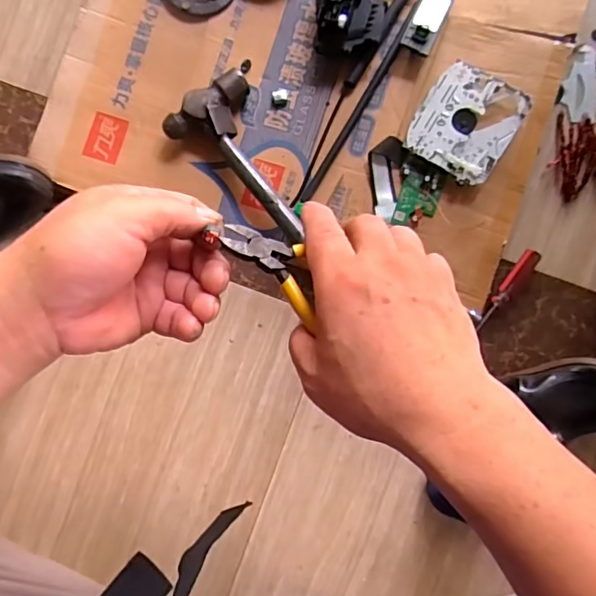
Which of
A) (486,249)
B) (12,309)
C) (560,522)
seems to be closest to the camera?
(560,522)

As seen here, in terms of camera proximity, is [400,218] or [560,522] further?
[400,218]

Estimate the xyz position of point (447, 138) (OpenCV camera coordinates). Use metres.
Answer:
(0.182, -0.195, 0.632)

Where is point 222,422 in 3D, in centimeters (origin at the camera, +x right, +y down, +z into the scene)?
(-10.2, 16.8, 69.7)

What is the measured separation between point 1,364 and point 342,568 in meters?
0.579

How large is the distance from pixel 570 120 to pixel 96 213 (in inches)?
24.76

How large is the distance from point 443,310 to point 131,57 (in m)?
0.626

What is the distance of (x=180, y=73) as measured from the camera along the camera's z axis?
2.254 feet

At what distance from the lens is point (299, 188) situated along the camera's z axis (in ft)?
2.213

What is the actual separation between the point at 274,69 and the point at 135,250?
51.4 cm

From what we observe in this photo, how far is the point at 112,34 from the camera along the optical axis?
2.284 feet

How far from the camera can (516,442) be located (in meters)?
0.219

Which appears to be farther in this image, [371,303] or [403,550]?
[403,550]

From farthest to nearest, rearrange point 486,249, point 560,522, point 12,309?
point 486,249 > point 12,309 > point 560,522

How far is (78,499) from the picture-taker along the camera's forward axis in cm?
70.9

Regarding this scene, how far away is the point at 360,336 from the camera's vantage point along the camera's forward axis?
241 mm

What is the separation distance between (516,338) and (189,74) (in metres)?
0.549

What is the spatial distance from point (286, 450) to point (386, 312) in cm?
49.1

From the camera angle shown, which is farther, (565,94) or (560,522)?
(565,94)

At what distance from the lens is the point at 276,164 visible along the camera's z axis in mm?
681

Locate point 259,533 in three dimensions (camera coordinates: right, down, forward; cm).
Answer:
(-5.2, 31.3, 68.9)

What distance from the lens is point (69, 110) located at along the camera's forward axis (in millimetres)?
694

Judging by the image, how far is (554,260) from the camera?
65.9 centimetres
